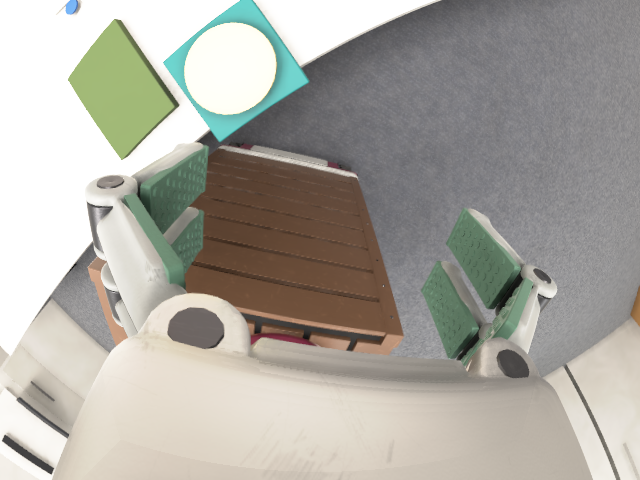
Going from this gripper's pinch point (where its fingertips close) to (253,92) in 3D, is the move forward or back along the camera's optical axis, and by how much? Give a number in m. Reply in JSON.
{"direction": "forward", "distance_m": 0.182}

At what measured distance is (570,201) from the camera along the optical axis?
1.191 meters

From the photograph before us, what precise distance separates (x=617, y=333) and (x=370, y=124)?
331.0 centimetres

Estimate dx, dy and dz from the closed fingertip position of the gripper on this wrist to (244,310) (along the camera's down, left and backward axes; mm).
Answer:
(103, 109, -263)

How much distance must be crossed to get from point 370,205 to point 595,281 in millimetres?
1905

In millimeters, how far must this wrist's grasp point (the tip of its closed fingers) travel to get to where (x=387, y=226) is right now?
1200

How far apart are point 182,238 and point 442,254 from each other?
4.675 feet

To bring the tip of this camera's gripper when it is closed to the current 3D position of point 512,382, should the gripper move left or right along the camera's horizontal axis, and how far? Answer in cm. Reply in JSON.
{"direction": "right", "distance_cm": 2.9}

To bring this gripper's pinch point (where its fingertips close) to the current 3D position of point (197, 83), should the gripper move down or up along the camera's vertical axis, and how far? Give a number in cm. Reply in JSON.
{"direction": "up", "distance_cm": 18.3}

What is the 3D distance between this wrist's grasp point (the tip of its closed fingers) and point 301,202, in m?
0.610

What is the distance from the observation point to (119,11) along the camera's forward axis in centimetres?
26.6

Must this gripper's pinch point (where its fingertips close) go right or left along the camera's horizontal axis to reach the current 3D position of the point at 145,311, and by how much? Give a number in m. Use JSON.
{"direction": "left", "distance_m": 0.035}

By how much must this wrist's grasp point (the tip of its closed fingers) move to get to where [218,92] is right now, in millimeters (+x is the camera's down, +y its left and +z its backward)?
(-170, 126, -180)

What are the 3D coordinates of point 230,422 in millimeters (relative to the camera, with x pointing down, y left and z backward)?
(20, 10, -26)

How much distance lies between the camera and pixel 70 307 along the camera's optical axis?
1661 mm

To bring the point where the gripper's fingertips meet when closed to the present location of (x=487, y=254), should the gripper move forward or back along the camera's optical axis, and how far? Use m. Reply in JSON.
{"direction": "back", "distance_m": 0.029}

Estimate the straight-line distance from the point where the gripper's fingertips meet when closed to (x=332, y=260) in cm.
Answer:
41.6

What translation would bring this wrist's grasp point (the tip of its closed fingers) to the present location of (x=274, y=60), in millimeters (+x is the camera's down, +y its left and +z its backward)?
(-201, 57, -166)

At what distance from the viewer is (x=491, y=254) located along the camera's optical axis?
98 millimetres

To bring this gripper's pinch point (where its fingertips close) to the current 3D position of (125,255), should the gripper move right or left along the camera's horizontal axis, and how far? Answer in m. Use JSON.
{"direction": "left", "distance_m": 0.045}
